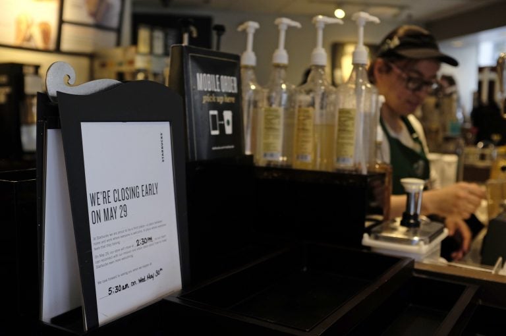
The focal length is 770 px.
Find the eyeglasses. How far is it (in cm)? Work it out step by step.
Location: (416, 81)
Edge pixels: (387, 62), (434, 90)
Size in the image = √((434 − 387)² + (90 − 62)²) = 55 px
True size ≈ 16.5 cm
Distance from the camera = focal length × true size / size in the image = 770 × 16.5 / 55 = 231.0 cm
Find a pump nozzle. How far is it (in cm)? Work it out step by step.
Location: (360, 44)
Edge pixels: (359, 63), (364, 12)
Size in the image = √((364 − 359)² + (63 − 12)²) = 51 px
True size ≈ 10.7 cm
Distance from the camera = focal length × true size / size in the image = 770 × 10.7 / 51 = 161.5 cm
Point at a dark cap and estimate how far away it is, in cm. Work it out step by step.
Location: (412, 45)
Edge pixels: (383, 39), (458, 62)
Size in the image = √((458 − 383)² + (62 − 39)²) = 78 px
True size ≈ 23.4 cm
Distance from the camera = focal length × true size / size in the image = 770 × 23.4 / 78 = 231.0 cm
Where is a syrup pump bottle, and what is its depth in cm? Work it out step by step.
Location: (356, 111)
Edge pixels: (352, 170), (363, 12)
Size in the image = √((363 − 352)² + (170 − 12)²) = 158 px
True size ≈ 32.4 cm
Distance from the camera = focal length × true size / size in the image = 770 × 32.4 / 158 = 157.9 cm
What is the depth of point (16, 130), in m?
2.616
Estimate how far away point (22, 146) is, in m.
2.576
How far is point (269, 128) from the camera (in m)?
1.598
